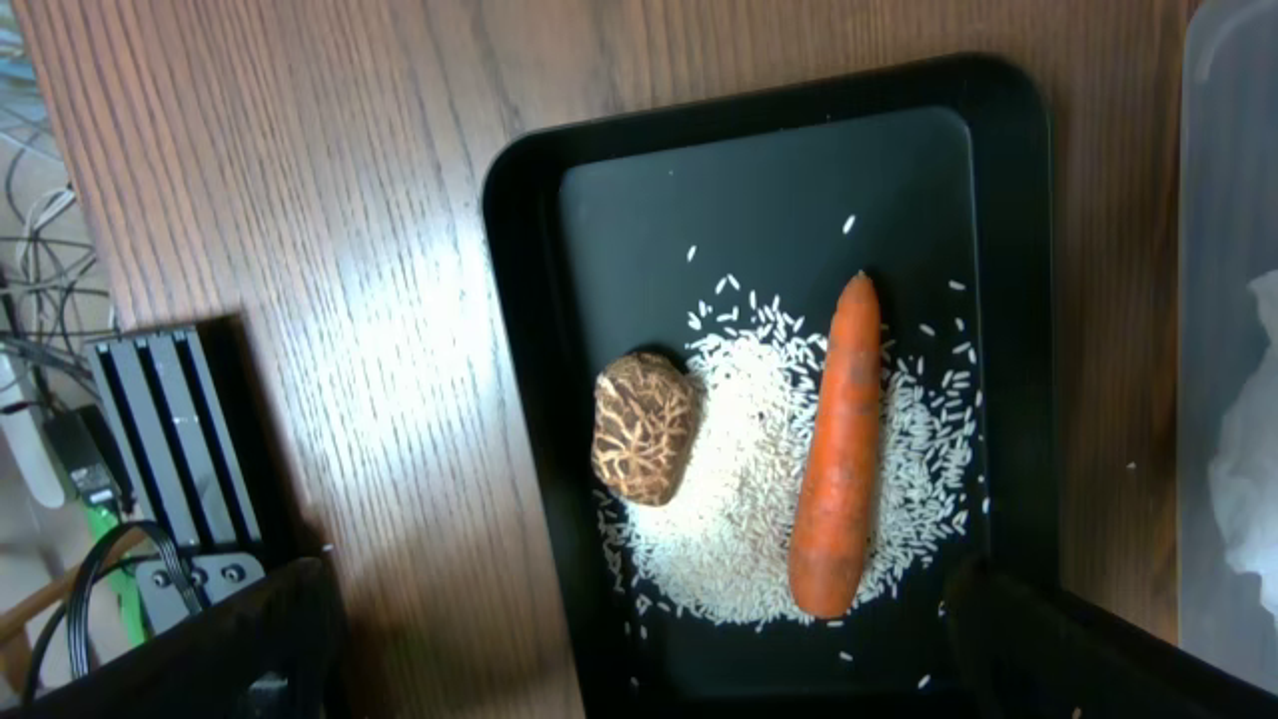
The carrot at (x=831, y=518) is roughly 1 in across.
